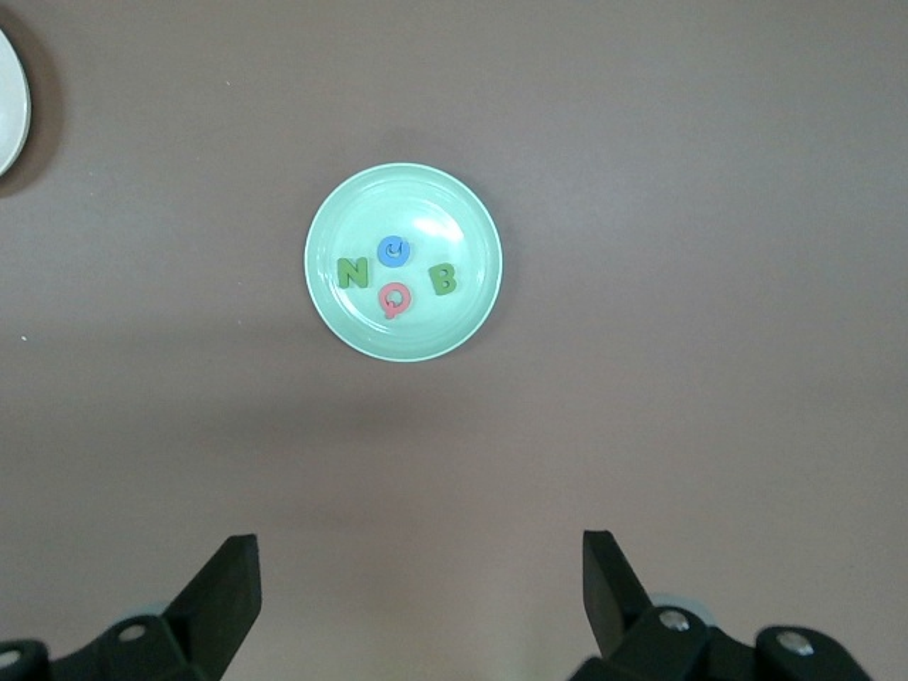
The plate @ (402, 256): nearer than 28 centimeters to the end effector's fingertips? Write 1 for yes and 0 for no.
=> 0
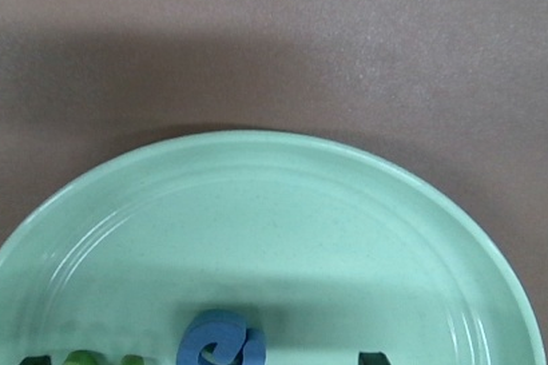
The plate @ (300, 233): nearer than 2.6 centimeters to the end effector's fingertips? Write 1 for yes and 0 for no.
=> 0
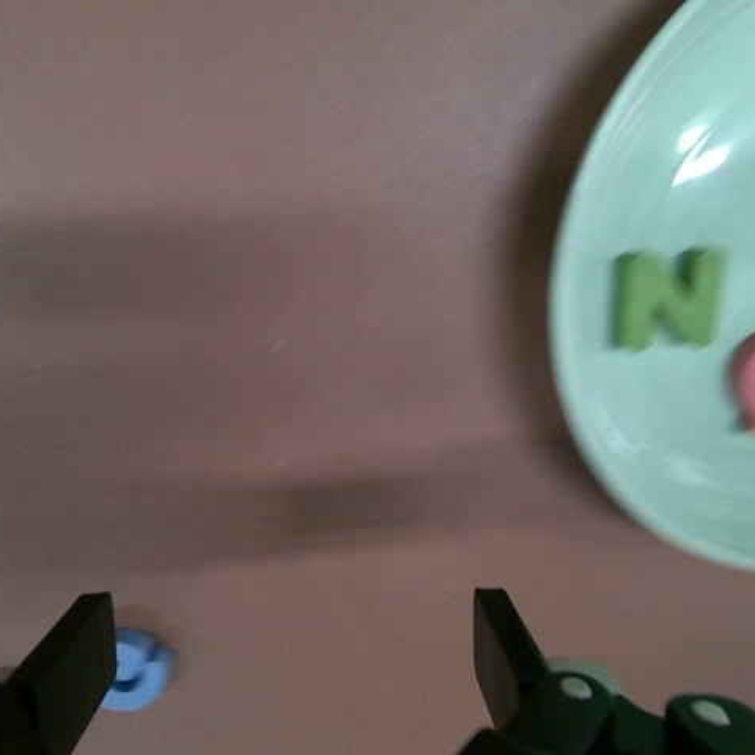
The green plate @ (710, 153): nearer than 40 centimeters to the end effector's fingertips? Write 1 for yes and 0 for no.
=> 1
